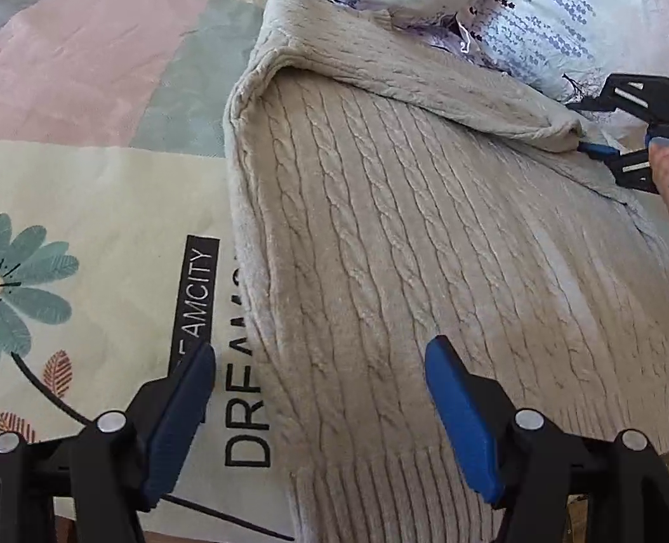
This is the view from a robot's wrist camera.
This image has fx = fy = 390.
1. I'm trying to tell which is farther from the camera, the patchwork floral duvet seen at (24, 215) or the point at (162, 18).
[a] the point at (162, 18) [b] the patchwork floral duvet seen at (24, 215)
a
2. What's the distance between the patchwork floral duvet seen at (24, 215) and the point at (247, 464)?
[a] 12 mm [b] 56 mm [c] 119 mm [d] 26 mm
c
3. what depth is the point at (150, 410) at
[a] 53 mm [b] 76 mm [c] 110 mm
b
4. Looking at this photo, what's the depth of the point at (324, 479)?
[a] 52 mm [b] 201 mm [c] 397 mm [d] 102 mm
d
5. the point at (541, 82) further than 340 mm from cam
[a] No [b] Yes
b
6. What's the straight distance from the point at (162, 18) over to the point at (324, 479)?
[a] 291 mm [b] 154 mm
a
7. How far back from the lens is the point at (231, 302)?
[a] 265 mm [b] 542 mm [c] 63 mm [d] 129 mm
d
